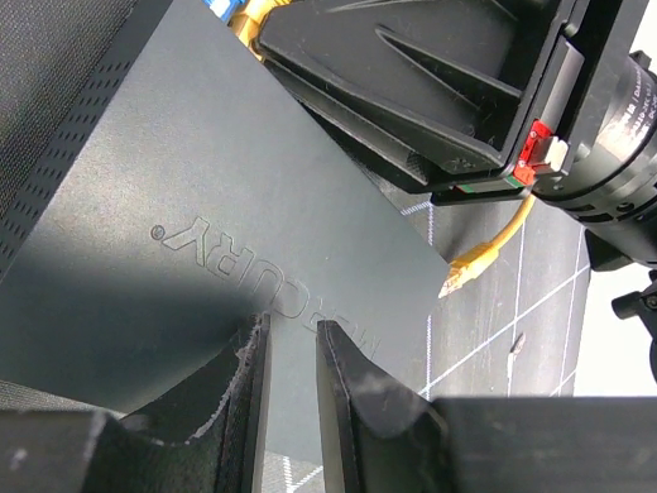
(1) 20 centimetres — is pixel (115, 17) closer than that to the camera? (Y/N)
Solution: Y.
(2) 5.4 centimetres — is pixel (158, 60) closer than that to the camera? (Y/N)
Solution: N.
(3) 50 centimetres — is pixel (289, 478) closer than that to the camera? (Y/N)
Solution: Y.
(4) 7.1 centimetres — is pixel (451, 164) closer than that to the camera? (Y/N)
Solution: N.
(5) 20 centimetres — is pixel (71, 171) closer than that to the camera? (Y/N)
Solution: Y.
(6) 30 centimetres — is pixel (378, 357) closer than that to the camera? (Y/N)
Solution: Y.
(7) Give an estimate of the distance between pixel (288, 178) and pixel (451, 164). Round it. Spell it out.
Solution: Five centimetres.
